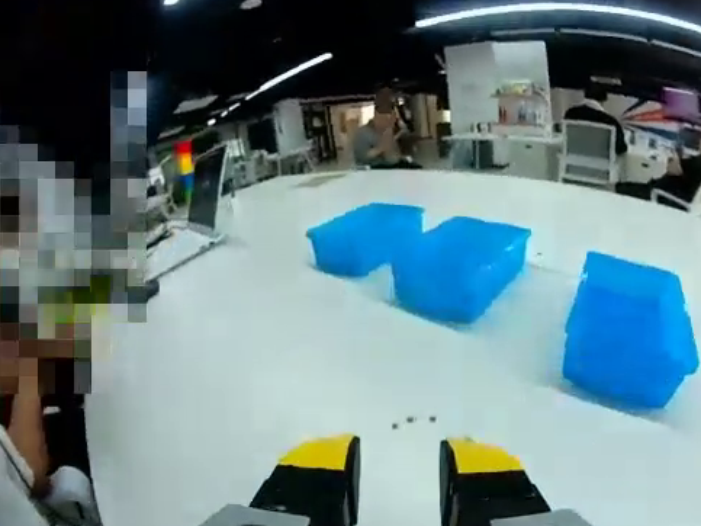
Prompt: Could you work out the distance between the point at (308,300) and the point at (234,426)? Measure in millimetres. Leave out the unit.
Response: 205

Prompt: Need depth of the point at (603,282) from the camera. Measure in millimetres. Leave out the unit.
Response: 269

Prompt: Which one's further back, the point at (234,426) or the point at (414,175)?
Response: point at (414,175)

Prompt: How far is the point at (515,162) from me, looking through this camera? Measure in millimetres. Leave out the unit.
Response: 2629

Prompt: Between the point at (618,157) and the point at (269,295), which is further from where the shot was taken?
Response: point at (618,157)

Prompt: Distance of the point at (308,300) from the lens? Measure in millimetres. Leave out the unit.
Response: 411

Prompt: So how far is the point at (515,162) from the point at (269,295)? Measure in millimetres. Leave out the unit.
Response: 2979

